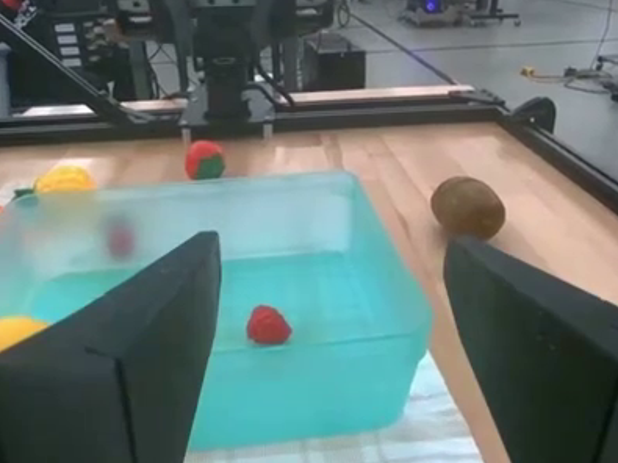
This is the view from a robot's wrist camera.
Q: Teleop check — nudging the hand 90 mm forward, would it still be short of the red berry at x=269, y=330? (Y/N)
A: Y
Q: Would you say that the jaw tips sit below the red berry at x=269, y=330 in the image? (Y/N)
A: N
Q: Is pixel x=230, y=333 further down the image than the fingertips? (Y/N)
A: Y
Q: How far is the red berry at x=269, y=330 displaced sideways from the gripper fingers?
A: 18 mm left
